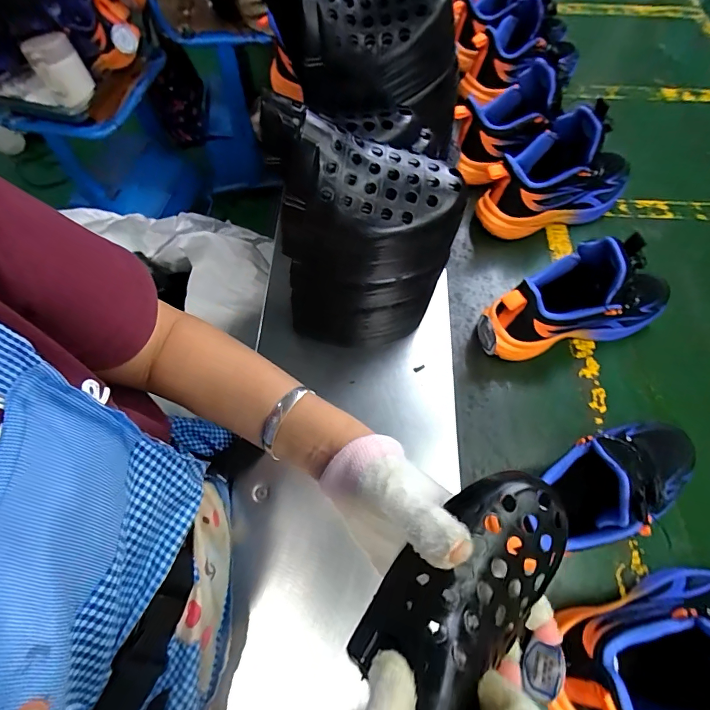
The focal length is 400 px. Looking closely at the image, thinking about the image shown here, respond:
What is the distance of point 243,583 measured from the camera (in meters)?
0.40

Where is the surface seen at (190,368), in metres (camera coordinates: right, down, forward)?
(-0.130, 0.010, 0.319)

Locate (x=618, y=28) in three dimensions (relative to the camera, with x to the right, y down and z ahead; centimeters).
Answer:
(58.4, -72.4, 89.2)

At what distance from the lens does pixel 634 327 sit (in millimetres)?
511

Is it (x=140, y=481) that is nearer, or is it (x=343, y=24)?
(x=140, y=481)

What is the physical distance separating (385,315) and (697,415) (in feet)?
1.32

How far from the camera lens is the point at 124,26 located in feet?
3.00

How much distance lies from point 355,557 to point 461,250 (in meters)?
0.46

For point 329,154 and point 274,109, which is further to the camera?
point 274,109

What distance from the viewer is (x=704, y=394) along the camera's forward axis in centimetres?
50.5

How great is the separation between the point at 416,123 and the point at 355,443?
317mm

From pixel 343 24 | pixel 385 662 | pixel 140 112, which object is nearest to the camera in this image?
pixel 385 662

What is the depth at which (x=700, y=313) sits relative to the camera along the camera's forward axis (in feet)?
1.87

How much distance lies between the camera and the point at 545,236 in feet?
1.98

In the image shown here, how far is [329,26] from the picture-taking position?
402mm

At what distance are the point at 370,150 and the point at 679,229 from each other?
56.9 centimetres

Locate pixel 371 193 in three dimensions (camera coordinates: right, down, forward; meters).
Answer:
(0.014, -0.132, 0.327)

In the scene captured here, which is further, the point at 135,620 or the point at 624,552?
the point at 624,552

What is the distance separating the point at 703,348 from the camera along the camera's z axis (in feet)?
1.78

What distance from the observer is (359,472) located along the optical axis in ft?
0.81

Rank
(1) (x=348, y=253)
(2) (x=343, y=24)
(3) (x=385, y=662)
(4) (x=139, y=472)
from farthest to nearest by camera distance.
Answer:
1. (2) (x=343, y=24)
2. (1) (x=348, y=253)
3. (4) (x=139, y=472)
4. (3) (x=385, y=662)

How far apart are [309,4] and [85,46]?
88.3cm

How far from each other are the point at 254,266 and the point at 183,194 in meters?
0.88
